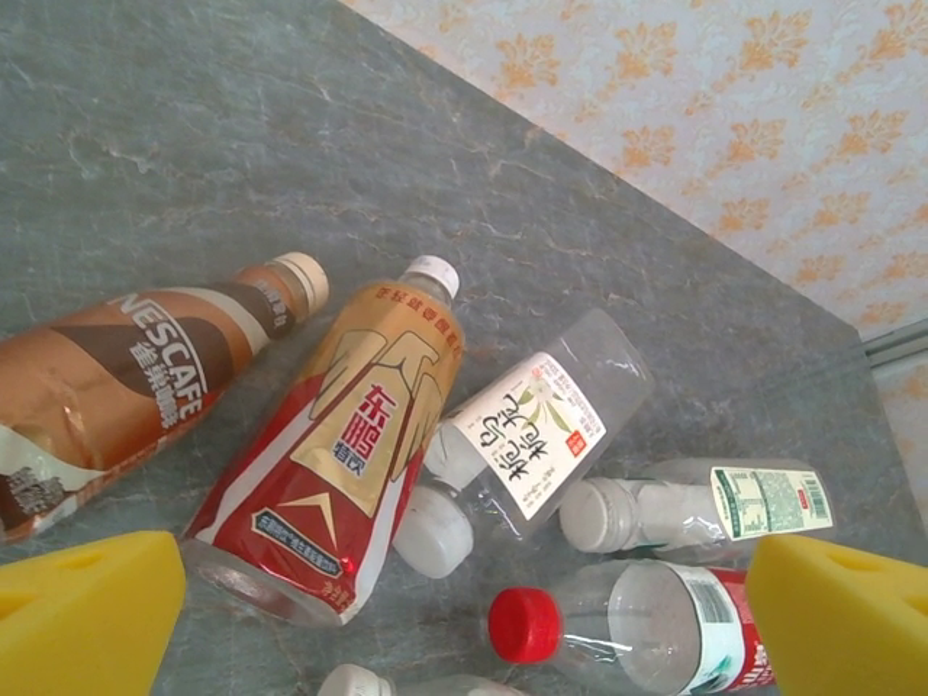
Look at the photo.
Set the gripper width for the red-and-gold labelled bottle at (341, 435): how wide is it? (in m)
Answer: 0.062 m
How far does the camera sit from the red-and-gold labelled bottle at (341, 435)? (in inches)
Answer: 8.5 in
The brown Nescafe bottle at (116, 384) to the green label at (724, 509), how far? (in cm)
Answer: 31.4 cm
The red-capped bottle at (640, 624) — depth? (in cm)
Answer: 27.9 cm
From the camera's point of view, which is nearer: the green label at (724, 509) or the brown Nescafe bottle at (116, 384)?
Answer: The brown Nescafe bottle
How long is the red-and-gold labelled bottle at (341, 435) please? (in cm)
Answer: 18.3 cm
